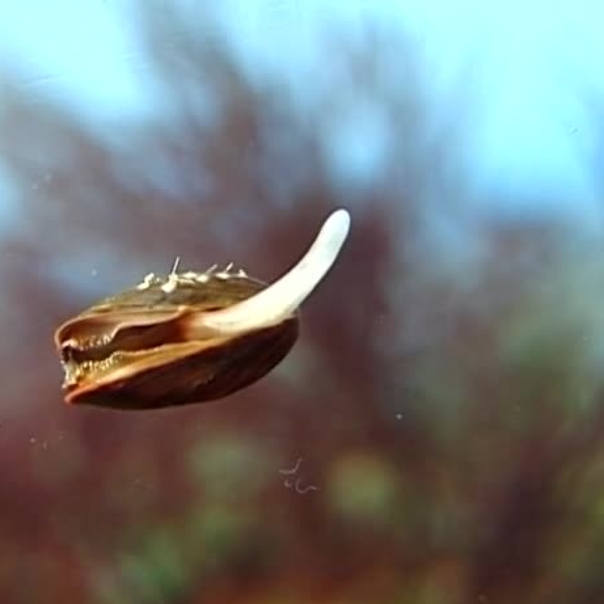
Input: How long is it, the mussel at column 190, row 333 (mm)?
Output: I'd guess 26 millimetres.
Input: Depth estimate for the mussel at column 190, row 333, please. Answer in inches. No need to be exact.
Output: That's 6 inches.
